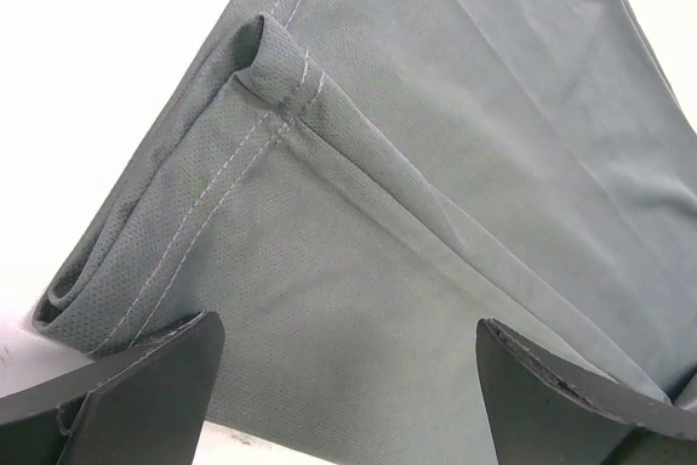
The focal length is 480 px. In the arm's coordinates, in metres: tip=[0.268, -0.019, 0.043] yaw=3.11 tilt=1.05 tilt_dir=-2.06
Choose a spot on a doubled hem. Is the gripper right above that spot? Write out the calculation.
Doubled hem: at (207, 209)
Where the gripper would land: (302, 320)
Offset right in the picture ≈ -0.034 m
Offset up in the picture ≈ 0.036 m
Picture right, in the arm's axes = (cos(yaw), sin(yaw)) = (cos(3.11), sin(3.11)) = (-1.000, 0.032)
Picture up, in the arm's axes = (-sin(yaw), cos(yaw)) = (-0.032, -1.000)
Move = offset right × picture right + offset up × picture up = -0.034 × (-1.000, 0.032) + 0.036 × (-0.032, -1.000) = (0.033, -0.037) m
Target = tip + move = (0.268, -0.019) + (0.033, -0.037) = (0.301, -0.056) m
Length of the move = √(0.033² + (-0.037)²) = 0.050 m
Lined up (within 0.02 m)? 0.050 ≥ 0.02, so no
